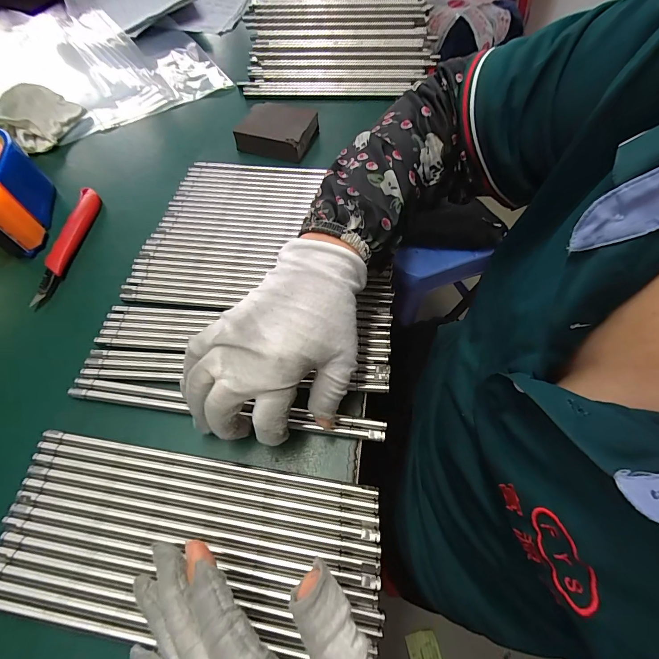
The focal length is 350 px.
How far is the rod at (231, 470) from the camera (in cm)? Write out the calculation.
Edges: (42, 436), (377, 495)
Actual size parallel to the image plane ~ 23.8 cm
Size in pixels = sqrt((377 - 42)**2 + (495 - 436)**2) = 340 px
Distance from the camera = focal length * actual size / size in pixels = 350 * 23.8 / 340 = 24.5 cm
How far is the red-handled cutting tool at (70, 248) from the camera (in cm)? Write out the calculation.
Edges: (95, 191), (34, 309)
Actual size parallel to the image plane ~ 13.5 cm
Size in pixels = sqrt((95 - 34)**2 + (309 - 191)**2) = 133 px
Distance from the camera = focal length * actual size / size in pixels = 350 * 13.5 / 133 = 35.5 cm
